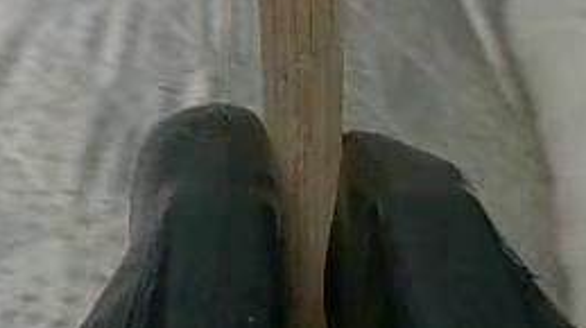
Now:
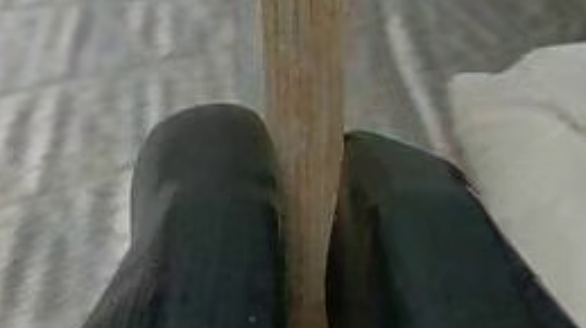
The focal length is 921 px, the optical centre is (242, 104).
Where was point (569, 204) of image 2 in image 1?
out of view
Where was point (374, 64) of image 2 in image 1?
out of view
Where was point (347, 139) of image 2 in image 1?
on the gripper
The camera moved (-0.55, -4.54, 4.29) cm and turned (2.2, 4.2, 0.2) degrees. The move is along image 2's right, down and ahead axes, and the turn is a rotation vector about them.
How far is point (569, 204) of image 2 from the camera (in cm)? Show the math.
In image 1: out of view, so can't triangulate
Depth: about 60.9 cm
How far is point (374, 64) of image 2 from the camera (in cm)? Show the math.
In image 1: out of view, so can't triangulate
Depth: about 88.8 cm
